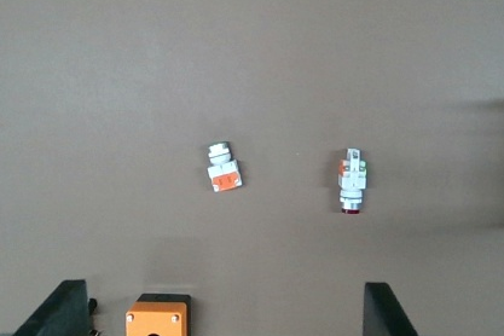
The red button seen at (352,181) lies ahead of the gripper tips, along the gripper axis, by 0.426 m.
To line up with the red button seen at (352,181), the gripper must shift right.
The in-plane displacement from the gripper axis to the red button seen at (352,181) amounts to 0.132 m to the right and 0.038 m down.
